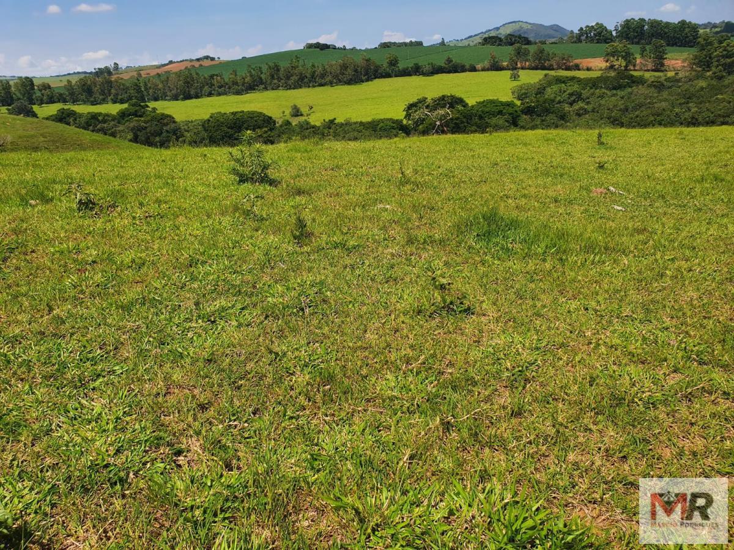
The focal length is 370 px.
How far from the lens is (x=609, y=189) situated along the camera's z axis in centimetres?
911

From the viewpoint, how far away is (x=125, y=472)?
2.46m

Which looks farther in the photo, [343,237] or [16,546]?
[343,237]

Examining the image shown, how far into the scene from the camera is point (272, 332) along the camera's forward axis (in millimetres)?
3949

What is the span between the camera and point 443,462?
8.36 feet

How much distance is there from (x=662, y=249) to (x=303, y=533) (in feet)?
21.1

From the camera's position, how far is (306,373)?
337 centimetres

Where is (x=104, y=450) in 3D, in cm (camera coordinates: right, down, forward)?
(-181, 121, 257)

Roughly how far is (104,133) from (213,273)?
75.5 meters

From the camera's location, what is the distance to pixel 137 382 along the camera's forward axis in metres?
3.21

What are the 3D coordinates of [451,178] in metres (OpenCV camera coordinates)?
(2.42, -2.75, 10.63)

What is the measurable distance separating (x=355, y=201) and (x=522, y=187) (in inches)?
177

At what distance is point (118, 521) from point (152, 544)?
28cm

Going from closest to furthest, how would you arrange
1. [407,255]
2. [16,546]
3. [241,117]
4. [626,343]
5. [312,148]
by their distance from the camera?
[16,546] → [626,343] → [407,255] → [312,148] → [241,117]

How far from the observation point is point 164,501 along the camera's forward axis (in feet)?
7.47

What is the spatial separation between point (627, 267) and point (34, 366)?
698 centimetres

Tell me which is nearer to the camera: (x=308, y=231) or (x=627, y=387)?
(x=627, y=387)

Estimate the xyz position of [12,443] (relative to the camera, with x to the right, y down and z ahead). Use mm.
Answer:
(-2487, 1182, 2615)

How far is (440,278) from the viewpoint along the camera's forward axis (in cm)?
471

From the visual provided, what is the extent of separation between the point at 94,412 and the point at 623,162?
15281 mm

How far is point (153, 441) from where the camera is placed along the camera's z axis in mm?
2678

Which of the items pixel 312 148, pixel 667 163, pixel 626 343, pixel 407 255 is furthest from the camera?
pixel 312 148

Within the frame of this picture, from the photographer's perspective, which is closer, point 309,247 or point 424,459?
point 424,459
